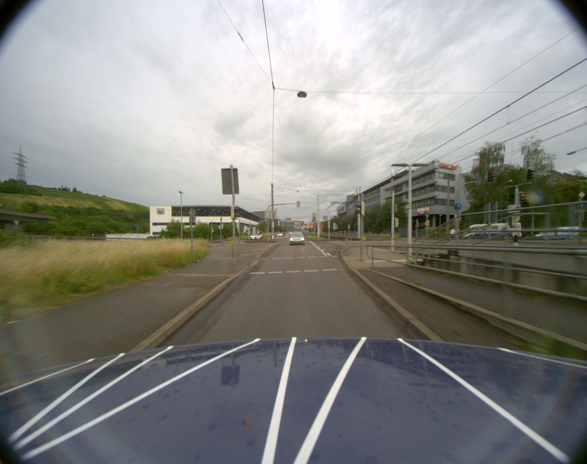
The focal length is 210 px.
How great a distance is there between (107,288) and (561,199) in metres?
58.7

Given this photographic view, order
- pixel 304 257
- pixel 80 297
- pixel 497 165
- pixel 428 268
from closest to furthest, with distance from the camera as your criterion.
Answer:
pixel 80 297 → pixel 428 268 → pixel 304 257 → pixel 497 165

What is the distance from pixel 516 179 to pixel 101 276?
189ft

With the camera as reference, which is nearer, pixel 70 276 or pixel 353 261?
pixel 70 276

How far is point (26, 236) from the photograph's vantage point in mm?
13564

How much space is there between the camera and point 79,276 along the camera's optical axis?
5408mm

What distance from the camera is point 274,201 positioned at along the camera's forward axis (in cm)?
4378

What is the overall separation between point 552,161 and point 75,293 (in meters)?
58.4

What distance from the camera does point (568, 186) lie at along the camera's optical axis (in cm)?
3974

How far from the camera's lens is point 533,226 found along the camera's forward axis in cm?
3815

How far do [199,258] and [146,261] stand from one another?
4176mm

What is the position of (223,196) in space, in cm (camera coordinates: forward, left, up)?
(991, 341, 182)

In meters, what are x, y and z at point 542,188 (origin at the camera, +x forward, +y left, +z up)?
(36.28, -43.55, 8.00)

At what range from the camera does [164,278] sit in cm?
708

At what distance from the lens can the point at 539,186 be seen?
3692cm

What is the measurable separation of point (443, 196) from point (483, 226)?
20377 millimetres

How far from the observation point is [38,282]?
4662mm

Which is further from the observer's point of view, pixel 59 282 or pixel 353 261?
pixel 353 261

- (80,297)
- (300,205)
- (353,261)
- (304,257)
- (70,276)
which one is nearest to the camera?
(80,297)

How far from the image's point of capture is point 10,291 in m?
4.13

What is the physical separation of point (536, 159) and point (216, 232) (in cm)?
6640

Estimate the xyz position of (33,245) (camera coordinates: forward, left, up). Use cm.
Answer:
(1352, 1713, -75)

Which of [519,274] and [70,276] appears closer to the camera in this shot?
[519,274]
